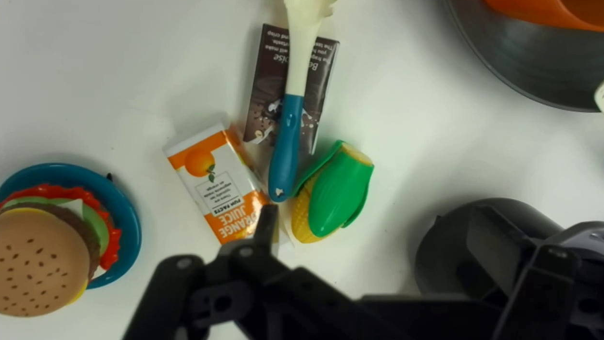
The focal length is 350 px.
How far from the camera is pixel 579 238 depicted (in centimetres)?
19.7

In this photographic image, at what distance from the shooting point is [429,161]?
0.27 meters

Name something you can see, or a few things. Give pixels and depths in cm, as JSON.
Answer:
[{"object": "black pot", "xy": [439, 253], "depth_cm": 24.9}, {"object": "orange juice carton", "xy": [205, 183], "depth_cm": 20.6}, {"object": "toy burger", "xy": [38, 262], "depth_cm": 19.4}, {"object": "teal-handled utensil", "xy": [285, 141], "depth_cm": 21.6}, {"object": "dark carton", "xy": [264, 89], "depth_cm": 21.7}, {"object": "toy corn", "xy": [339, 195], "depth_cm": 21.4}]

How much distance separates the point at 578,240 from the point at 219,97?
0.23 meters

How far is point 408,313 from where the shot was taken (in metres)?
0.09

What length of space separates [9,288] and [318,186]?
179 millimetres

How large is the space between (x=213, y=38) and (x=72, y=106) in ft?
0.34

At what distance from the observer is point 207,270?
0.11m

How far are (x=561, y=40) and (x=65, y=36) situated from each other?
0.33 metres

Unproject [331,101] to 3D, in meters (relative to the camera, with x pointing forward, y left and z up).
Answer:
(0.248, -0.020, 0.048)

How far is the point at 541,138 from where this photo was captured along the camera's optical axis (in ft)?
0.90

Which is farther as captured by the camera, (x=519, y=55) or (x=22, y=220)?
(x=519, y=55)

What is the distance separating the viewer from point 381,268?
0.29m

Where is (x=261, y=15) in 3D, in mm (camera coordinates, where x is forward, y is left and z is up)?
(225, 26, 98)

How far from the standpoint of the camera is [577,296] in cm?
11.1

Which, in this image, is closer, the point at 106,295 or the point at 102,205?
the point at 102,205

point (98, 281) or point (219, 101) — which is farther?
point (98, 281)

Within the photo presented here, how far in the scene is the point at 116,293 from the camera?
0.908 ft
